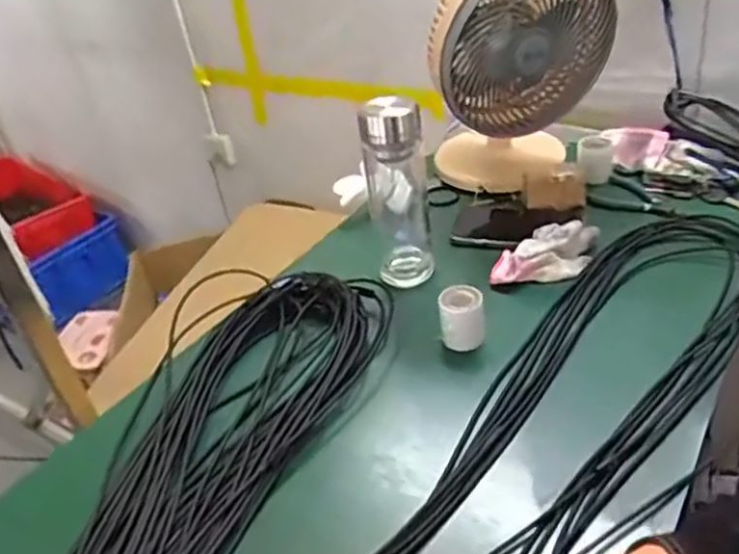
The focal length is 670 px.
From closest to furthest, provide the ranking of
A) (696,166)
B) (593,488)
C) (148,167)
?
(593,488) < (696,166) < (148,167)

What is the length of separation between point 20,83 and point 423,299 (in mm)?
1848

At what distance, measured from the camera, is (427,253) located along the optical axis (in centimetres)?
78.2

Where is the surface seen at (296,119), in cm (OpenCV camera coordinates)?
(-18.8, -40.7, 174.7)

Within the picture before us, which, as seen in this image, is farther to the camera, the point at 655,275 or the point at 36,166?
the point at 36,166

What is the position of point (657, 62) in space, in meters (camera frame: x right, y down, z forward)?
(0.457, -0.341, 1.030)

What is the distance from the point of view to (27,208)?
2119 mm

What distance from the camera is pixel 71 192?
7.246 ft

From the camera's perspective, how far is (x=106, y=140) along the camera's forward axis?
216.9cm

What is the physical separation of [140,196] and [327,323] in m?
1.805

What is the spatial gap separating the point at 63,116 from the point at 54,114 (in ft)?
0.113

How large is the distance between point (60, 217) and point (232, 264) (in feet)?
2.754

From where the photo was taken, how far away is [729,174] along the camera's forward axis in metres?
0.840

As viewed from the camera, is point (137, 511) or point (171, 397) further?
point (171, 397)

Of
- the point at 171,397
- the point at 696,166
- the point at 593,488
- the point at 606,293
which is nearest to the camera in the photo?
the point at 593,488

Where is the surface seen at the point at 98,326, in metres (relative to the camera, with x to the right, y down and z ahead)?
(-0.663, 0.120, 1.704)

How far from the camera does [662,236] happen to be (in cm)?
76.1

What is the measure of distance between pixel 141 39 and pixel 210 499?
4.907 ft

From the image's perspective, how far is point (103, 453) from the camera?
636 mm

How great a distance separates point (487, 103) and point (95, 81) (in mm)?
1512

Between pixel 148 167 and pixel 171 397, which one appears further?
pixel 148 167

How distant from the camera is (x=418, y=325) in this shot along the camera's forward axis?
2.528ft

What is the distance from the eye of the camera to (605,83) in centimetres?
109.3
